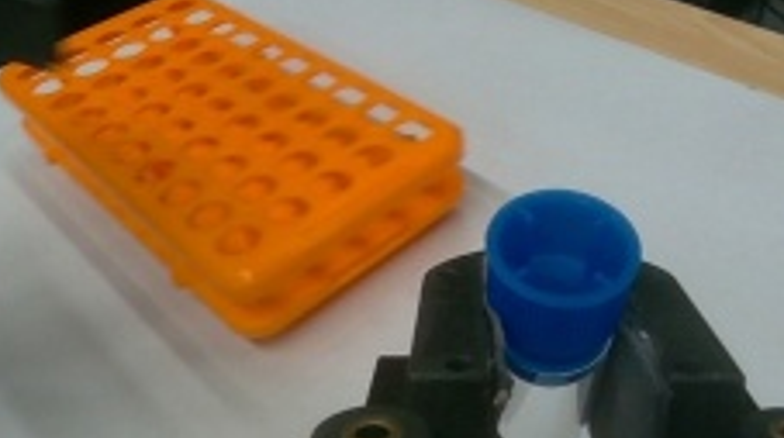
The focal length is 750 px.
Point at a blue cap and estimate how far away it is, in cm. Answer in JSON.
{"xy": [564, 250], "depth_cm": 8.6}
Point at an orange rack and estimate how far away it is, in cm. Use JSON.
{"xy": [274, 170], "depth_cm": 31.7}
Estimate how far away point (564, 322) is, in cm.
8.1
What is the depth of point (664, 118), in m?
0.398
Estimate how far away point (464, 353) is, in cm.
7.8
